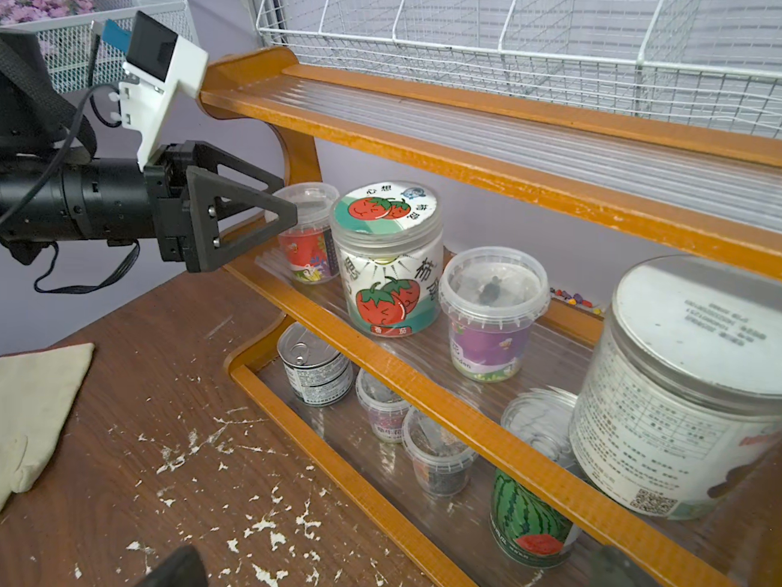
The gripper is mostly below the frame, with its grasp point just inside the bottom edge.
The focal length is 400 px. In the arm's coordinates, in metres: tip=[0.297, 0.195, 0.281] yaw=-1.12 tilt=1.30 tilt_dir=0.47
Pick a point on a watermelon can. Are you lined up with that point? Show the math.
Watermelon can: at (536, 534)
Where the gripper would land if lowered vertically: below the picture
Gap right in the picture ≈ 0.087 m
Gap up in the picture ≈ 0.092 m
Picture right, in the arm's axes = (cos(yaw), sin(yaw)) = (cos(-1.12), sin(-1.12)) = (0.436, -0.900)
Picture up, in the arm's axes = (-sin(yaw), cos(yaw)) = (0.900, 0.436)
Move = gap right × picture right + gap up × picture up = 0.087 × (0.436, -0.900) + 0.092 × (0.900, 0.436) = (0.121, -0.038) m
Target = tip + move = (0.297, 0.195) + (0.121, -0.038) = (0.418, 0.157) m
Distance to move = √(0.121² + (-0.038)²) = 0.127 m
Lined up (within 0.02 m)? 0.127 ≥ 0.02, so no
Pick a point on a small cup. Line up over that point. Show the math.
Small cup: at (440, 454)
Where the gripper would land if lowered vertically: below the picture
Gap right in the picture ≈ 0.024 m
Gap up in the picture ≈ 0.154 m
Picture right, in the arm's axes = (cos(yaw), sin(yaw)) = (cos(-1.12), sin(-1.12)) = (0.436, -0.900)
Picture up, in the arm's axes = (-sin(yaw), cos(yaw)) = (0.900, 0.436)
Move = gap right × picture right + gap up × picture up = 0.024 × (0.436, -0.900) + 0.154 × (0.900, 0.436) = (0.149, 0.046) m
Target = tip + move = (0.297, 0.195) + (0.149, 0.046) = (0.446, 0.241) m
Distance to move = √(0.149² + 0.046²) = 0.156 m
Lined up before the move (within 0.02 m)? 0.156 ≥ 0.02, so no
